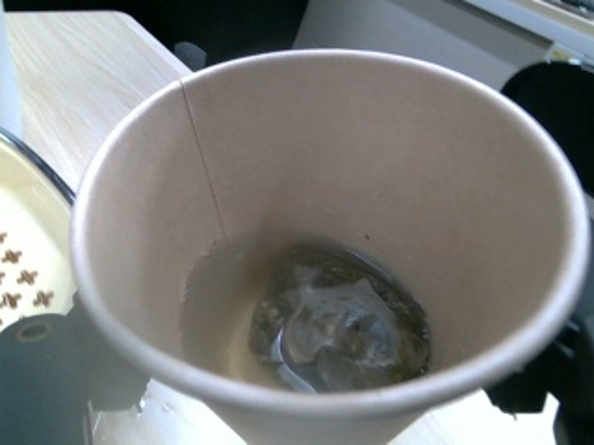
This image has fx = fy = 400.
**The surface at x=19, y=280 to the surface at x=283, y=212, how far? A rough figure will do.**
10 cm.

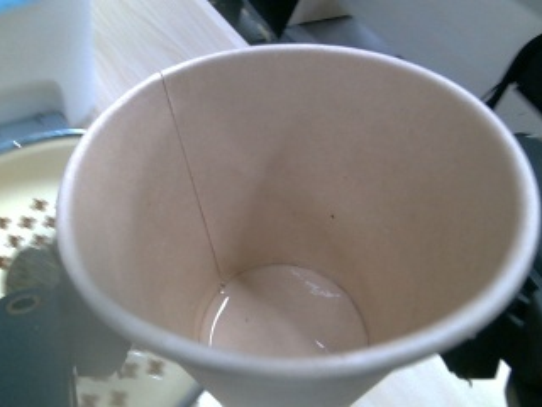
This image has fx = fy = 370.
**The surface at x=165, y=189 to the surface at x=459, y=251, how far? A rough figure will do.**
8 cm.

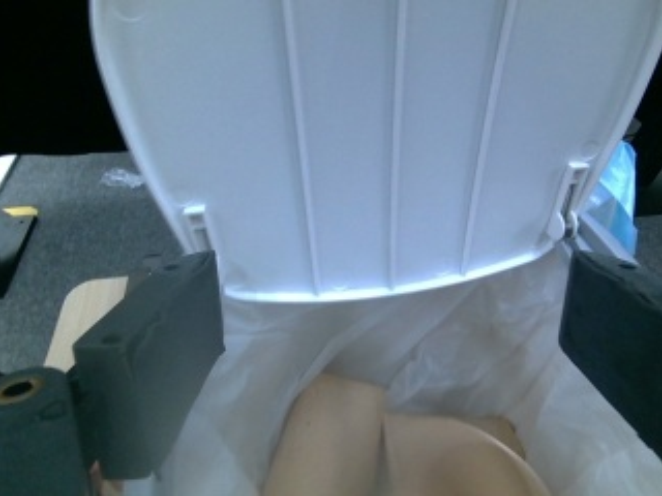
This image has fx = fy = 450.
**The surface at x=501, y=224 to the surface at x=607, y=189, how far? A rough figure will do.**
5 cm.

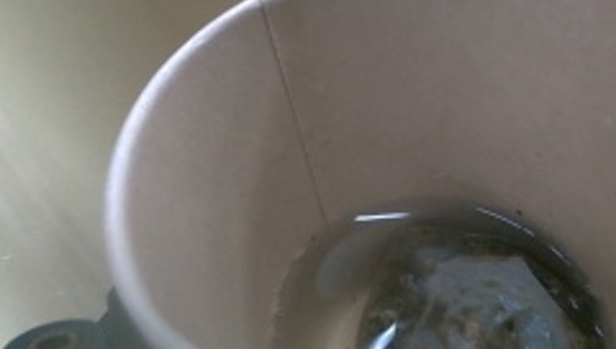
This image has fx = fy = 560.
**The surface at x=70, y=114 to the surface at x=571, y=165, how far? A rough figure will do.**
23 cm.

